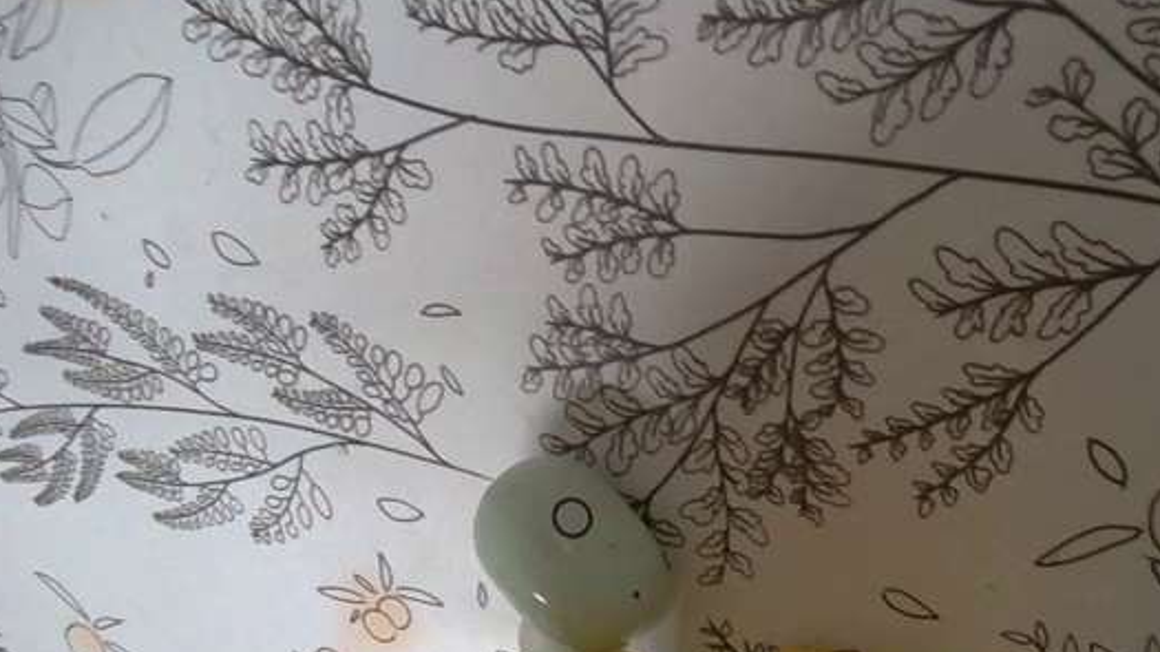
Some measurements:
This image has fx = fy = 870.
- Actual length of the pale mint earbud, please.
- 0.9 in
- How far does the pale mint earbud lie from the point of view of this shot?
- 3.5 in
- How wide do my fingers need to spread to hold the pale mint earbud?
- 0.6 in
